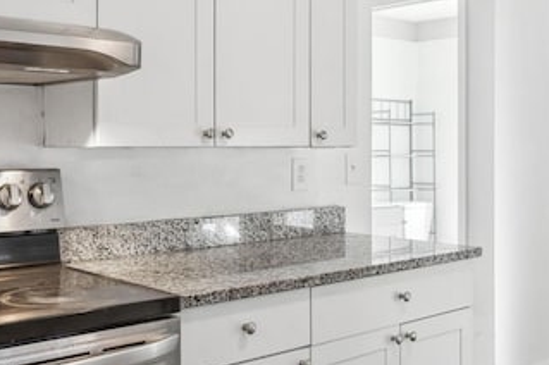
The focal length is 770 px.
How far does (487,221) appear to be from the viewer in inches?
151

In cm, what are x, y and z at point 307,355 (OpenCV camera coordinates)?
(9, 47, 210)

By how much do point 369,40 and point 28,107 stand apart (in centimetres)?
134

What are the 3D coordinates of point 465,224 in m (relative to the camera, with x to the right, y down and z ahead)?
(1.00, 0.22, 3.95)

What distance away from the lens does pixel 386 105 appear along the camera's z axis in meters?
7.17

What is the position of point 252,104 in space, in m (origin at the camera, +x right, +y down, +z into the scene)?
(-0.07, -0.25, 2.45)

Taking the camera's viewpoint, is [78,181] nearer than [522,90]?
Yes

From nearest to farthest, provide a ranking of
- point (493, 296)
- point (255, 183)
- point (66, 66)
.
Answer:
1. point (66, 66)
2. point (255, 183)
3. point (493, 296)

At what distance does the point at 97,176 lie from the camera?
242cm

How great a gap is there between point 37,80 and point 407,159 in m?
5.45

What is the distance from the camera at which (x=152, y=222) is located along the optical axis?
2518mm

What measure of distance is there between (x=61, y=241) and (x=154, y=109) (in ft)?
1.57

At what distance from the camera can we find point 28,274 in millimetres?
2149

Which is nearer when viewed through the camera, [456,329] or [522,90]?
[456,329]

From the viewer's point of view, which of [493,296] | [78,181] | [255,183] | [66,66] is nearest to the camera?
[66,66]

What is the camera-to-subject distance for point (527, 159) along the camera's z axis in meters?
4.01

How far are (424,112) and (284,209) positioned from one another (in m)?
4.68

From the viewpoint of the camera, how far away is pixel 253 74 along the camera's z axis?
2.45 metres

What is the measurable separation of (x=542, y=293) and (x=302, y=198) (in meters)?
1.89

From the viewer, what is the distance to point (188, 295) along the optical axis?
1.85 metres

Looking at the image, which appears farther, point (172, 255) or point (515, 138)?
point (515, 138)

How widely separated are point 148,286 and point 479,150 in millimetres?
2405

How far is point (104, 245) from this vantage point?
2.40 m
